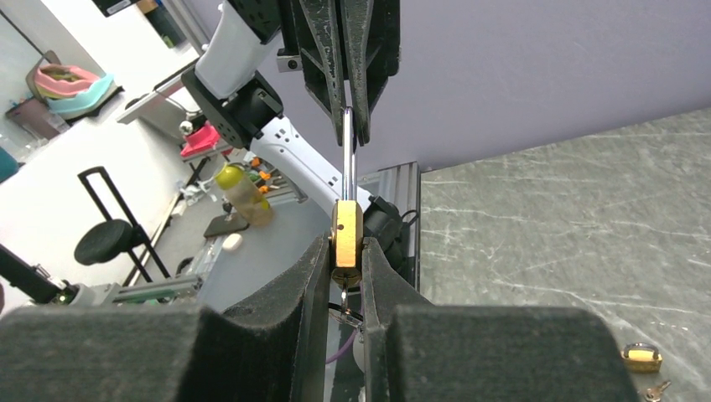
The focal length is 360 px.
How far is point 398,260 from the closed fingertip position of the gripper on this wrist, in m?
0.49

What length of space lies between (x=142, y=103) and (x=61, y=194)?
6.169 feet

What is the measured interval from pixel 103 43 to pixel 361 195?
10.347 ft

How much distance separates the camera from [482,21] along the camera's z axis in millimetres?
627

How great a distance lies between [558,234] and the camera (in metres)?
0.58

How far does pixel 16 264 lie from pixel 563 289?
1064 mm

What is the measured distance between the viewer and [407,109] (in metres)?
0.76

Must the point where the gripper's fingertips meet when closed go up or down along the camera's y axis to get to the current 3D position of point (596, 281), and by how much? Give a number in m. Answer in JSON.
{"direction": "down", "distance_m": 0.096}

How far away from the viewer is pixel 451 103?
73.6 cm

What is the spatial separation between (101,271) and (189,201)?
89.1 cm

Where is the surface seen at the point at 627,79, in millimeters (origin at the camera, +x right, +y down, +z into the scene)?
(488, -219, 661)

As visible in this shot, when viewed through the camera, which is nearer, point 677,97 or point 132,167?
point 677,97

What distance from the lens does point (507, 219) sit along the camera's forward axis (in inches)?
25.04

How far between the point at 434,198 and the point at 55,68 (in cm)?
297.4

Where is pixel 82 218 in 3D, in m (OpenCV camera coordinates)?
(-1.761, 0.119, 2.267)

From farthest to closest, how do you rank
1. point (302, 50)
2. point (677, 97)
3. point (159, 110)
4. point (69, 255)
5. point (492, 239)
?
point (159, 110) > point (69, 255) > point (677, 97) > point (492, 239) > point (302, 50)

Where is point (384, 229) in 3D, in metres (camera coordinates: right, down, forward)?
(0.034, 0.046, 0.554)

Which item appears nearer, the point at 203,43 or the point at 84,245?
the point at 203,43

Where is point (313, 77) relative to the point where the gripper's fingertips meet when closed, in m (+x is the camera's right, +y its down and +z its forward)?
(-0.024, -0.093, 0.072)

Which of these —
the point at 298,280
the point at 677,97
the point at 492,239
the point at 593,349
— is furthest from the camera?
the point at 677,97

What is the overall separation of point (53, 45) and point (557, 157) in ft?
10.78

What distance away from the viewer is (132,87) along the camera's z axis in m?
2.87

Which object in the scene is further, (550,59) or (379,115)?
(379,115)

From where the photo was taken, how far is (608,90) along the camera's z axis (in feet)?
2.22

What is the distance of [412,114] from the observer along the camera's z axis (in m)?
0.76

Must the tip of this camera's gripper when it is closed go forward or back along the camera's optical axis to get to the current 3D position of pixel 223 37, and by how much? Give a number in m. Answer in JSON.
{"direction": "forward", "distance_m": 0.244}

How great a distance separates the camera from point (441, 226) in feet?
2.25
